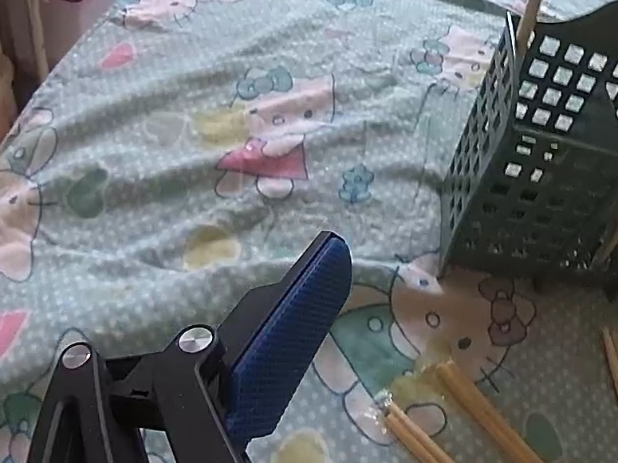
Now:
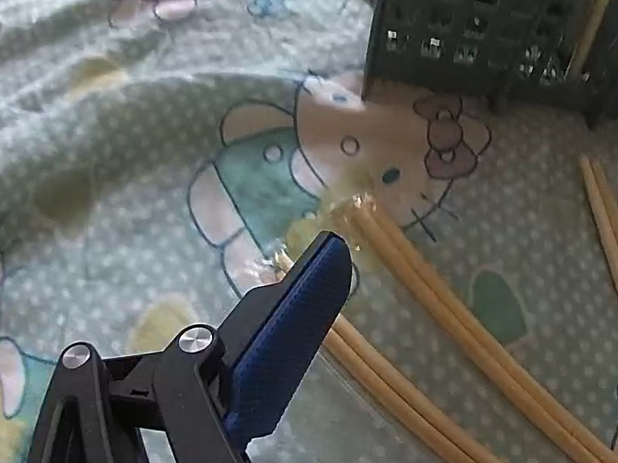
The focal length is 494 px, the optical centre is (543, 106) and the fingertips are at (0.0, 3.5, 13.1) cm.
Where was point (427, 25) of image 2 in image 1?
[495, 234]
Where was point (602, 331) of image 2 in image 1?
[614, 454]
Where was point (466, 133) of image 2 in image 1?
[518, 309]
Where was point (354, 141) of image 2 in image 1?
[436, 316]
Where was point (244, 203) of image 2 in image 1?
[356, 362]
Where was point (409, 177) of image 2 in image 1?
[478, 344]
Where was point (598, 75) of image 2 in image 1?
out of view
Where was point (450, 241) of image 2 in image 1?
[509, 392]
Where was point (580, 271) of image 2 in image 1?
[600, 411]
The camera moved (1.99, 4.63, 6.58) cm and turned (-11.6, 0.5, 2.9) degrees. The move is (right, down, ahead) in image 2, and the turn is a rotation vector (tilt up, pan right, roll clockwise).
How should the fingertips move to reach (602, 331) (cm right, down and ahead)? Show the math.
Match in image 1: (614, 454)
Lens distortion: too large to triangulate
Depth by eye ≈ 16.3 cm
Right of the camera ≈ 2.1 cm
Down from the camera ≈ 8.1 cm
Offset = (right, down, depth) - fingertips = (2.1, 8.1, 16.3) - (0.0, 3.5, 13.1) = (2.1, 4.6, 3.2) cm
Between the fingers? no
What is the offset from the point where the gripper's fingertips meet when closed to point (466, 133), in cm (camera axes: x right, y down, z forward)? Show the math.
Match in image 1: (518, 309)
Lens distortion: too large to triangulate
Depth by eye ≈ 20.0 cm
Right of the camera = (x - centre x) · depth / focal length = (466 - 543) · 20.0 / 494 = -3.1 cm
Down from the camera = (y - centre y) · depth / focal length = (133 - 106) · 20.0 / 494 = 1.1 cm
Offset = (right, down, depth) - fingertips = (-3.1, 1.1, 20.0) - (0.0, 3.5, 13.1) = (-3.1, -2.4, 6.9) cm
Between the fingers? no
